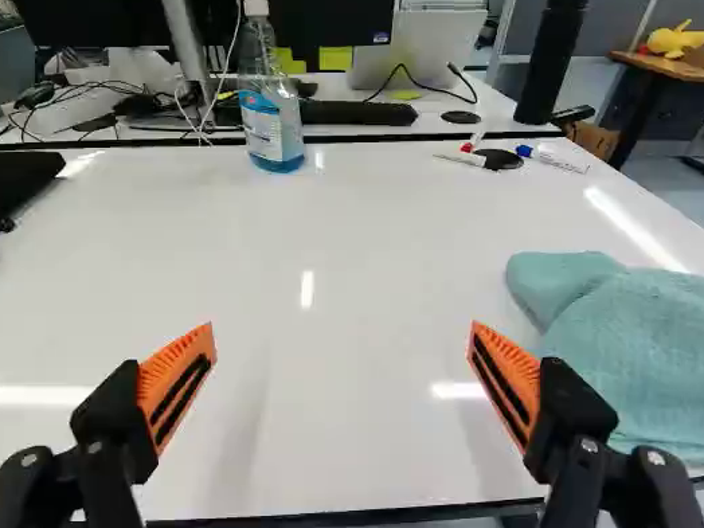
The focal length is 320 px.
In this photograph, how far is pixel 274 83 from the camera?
46.4cm

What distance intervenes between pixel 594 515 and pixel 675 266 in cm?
41.9

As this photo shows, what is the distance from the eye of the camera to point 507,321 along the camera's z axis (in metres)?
0.306

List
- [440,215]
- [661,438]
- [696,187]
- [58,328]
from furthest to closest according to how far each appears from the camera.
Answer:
[696,187]
[440,215]
[58,328]
[661,438]

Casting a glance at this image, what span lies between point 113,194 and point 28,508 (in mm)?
502

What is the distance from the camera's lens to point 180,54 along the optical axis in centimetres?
50.1

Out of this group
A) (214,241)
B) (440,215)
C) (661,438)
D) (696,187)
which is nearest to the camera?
(661,438)

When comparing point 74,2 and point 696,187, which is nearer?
point 74,2

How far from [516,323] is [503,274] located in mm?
67

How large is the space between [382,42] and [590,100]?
1.802 metres

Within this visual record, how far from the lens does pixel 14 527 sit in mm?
77

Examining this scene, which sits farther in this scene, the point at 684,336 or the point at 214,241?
the point at 214,241

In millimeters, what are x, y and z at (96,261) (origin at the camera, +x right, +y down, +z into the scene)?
(-294, -3, 352)

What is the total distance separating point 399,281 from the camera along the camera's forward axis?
1.128ft

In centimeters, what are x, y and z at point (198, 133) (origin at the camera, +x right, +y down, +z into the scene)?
(-31.2, -26.4, 63.1)

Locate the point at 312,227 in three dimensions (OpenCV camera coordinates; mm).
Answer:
(-52, -47, 414)

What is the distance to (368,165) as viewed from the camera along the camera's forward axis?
55.9 centimetres

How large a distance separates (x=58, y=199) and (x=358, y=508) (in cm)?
56.8

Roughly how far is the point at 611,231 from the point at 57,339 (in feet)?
2.055

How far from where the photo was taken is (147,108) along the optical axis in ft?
2.144

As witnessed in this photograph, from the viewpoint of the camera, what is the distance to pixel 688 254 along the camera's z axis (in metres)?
0.391

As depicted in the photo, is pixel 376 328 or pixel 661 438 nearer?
pixel 661 438

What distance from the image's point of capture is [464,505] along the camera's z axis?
0.649ft
